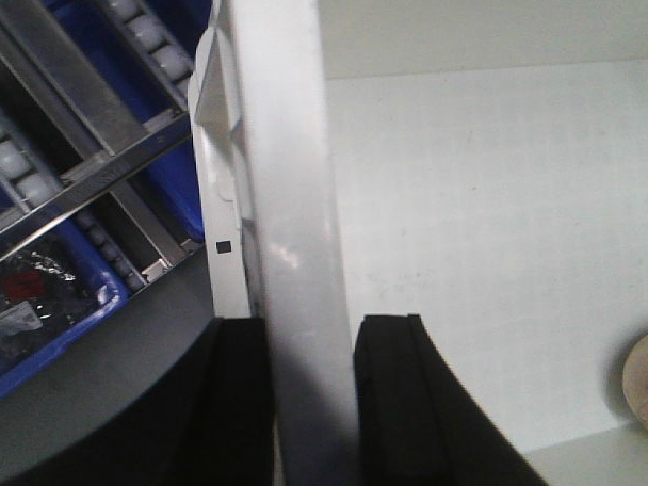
**Question:** Could you check which is nearer to the camera, the spot at pixel (69, 101) or the spot at pixel (566, 388)? Answer in a sentence.
**Answer:** It looks like the spot at pixel (566, 388) is nearer.

**Question:** Next, the distance between the spot at pixel (394, 204) and the spot at pixel (615, 408). [cm] Tell me briefly.
**Answer:** ~21.3 cm

**Question:** nearer the camera? the spot at pixel (394, 204) or the spot at pixel (231, 73)
Answer in a sentence.
**Answer:** Pretty sure it's the spot at pixel (231, 73).

**Question:** How far does the spot at pixel (136, 48) lie from the point of view of this shot (cm)? Answer in a sentence.
**Answer:** The camera is 50.1 cm from the spot at pixel (136, 48).

**Question:** What's the depth of the spot at pixel (629, 50) in this frame (cm)? Tell me briefly.
**Answer:** Around 35.1 cm.

**Question:** depth of the spot at pixel (615, 408)
[cm] Tell me briefly.
**Answer:** About 37.3 cm from the camera.

**Question:** Between the spot at pixel (629, 50) and the spot at pixel (566, 388), how far is it (cm)? Answer in a sentence.
**Answer:** It's about 23.2 cm.

